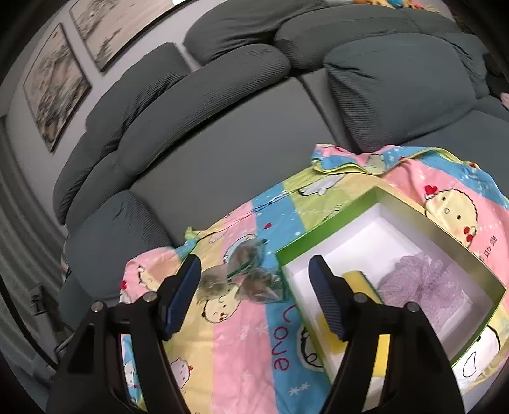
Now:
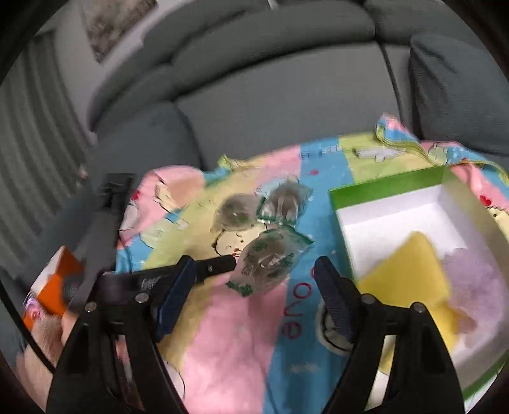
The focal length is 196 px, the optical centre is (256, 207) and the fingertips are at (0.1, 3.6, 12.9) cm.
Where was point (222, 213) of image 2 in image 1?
[201, 289]
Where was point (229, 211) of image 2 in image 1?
[206, 285]
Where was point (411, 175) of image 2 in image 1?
[349, 206]
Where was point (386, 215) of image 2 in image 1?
[337, 247]
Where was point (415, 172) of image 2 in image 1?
[352, 202]
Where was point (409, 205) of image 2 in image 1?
[356, 230]
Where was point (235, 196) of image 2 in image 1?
[207, 271]
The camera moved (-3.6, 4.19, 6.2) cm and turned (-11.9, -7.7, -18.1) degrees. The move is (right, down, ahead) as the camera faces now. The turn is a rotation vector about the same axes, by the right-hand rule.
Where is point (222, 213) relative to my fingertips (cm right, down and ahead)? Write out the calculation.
In image 1: (201, 289)
Lens distortion: too large to triangulate
Depth by eye ≈ 35.0 cm
Right of the camera = (x - centre x) × depth / focal length = (222 - 256) × 35.0 / 196 = -6.1 cm
Down from the camera = (y - centre y) × depth / focal length = (213 - 207) × 35.0 / 196 = 1.1 cm
Offset = (right, down, depth) - fingertips = (-6.1, 1.1, 35.0) - (0.1, 3.6, 12.9) = (-6.2, -2.5, 22.1) cm
Is that point where the fingertips would close? no
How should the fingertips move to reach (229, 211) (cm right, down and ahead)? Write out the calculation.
In image 1: (206, 285)
Lens distortion: too large to triangulate
Depth by eye ≈ 34.1 cm
Right of the camera = (x - centre x) × depth / focal length = (229 - 256) × 34.1 / 196 = -4.7 cm
Down from the camera = (y - centre y) × depth / focal length = (211 - 207) × 34.1 / 196 = 0.7 cm
Offset = (right, down, depth) - fingertips = (-4.7, 0.7, 34.1) - (0.1, 3.6, 12.9) = (-4.8, -2.9, 21.2) cm
Is that point where the fingertips would close? no
